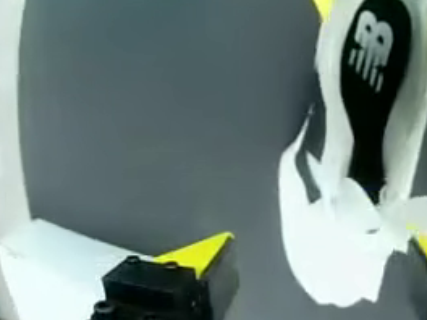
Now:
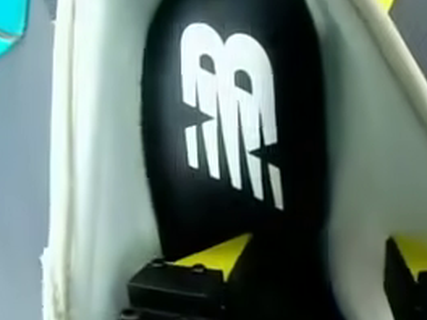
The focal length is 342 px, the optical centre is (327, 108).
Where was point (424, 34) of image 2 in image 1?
out of view
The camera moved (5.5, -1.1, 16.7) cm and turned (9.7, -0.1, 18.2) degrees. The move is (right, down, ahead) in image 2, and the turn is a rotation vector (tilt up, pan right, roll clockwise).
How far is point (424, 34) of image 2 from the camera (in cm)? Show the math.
In image 1: out of view, so can't triangulate
Estimated depth ≈ 14.1 cm
